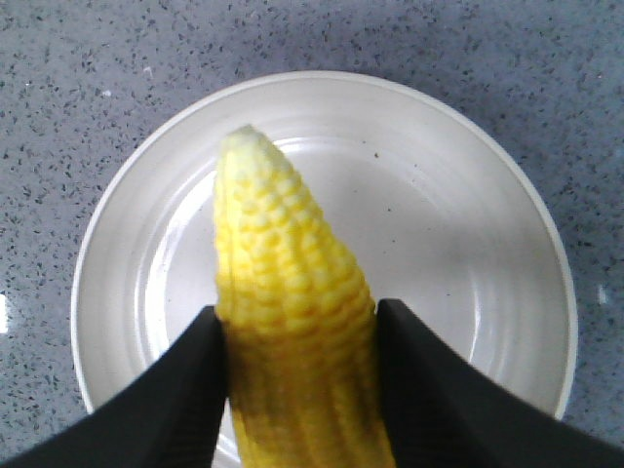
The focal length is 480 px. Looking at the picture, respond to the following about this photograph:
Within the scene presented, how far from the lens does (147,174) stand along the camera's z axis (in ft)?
0.667

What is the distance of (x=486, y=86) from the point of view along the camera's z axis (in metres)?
0.210

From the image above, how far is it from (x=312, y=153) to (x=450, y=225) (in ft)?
0.213

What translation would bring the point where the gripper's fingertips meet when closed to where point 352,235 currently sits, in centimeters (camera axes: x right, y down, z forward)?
(2.2, -2.1, 8.9)

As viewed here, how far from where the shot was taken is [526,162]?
0.686 feet

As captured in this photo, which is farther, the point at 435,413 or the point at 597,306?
the point at 597,306

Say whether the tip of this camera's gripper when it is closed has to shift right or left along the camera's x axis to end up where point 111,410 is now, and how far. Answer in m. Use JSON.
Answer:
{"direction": "left", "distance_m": 0.029}

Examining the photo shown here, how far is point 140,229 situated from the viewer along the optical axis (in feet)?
0.687

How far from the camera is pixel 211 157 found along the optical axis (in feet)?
0.679

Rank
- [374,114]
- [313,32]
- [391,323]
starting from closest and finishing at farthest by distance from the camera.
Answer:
[391,323]
[374,114]
[313,32]

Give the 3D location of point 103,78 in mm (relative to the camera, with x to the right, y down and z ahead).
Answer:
(-93, -64, 229)

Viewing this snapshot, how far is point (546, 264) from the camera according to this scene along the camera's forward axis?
0.608 ft

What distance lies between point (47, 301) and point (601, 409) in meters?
0.252

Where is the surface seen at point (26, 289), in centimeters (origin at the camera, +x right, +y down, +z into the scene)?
(-13.1, 3.6, 23.4)

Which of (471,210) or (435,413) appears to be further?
(471,210)

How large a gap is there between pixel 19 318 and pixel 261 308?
0.585ft

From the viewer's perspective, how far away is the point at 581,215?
20.7 centimetres

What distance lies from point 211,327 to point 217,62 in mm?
151

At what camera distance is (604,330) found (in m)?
0.207

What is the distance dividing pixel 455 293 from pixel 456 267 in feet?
0.036

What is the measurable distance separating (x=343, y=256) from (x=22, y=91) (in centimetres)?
19.8

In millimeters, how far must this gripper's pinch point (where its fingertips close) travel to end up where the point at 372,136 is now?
105

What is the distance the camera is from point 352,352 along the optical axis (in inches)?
4.54

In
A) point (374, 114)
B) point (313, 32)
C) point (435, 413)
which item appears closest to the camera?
point (435, 413)

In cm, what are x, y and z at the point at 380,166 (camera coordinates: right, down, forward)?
(3.3, -2.0, 20.5)

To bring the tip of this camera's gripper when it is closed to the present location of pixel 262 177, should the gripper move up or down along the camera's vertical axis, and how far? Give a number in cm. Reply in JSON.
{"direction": "up", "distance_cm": 3.8}

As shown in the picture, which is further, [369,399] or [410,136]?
[410,136]
